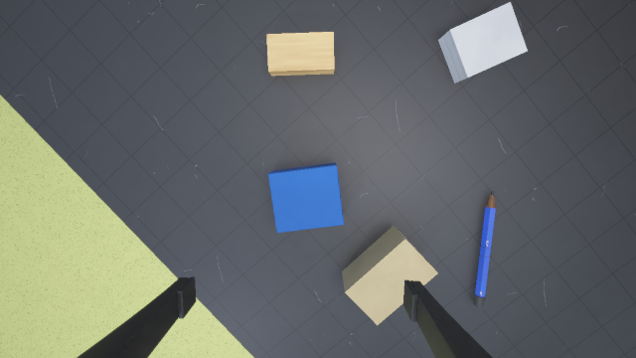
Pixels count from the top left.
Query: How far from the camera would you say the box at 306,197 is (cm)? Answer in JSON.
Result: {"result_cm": 26.4}
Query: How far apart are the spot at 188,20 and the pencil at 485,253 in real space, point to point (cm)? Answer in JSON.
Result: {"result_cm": 35.4}
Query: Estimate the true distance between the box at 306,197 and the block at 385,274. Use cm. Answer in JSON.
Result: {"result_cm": 9.5}
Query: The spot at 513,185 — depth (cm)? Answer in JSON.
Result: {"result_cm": 28.9}
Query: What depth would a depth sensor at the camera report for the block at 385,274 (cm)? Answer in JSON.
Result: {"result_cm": 25.8}
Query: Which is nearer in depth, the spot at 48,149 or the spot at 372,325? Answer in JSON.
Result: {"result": "spot at 372,325"}
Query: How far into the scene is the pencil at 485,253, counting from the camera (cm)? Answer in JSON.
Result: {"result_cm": 28.8}
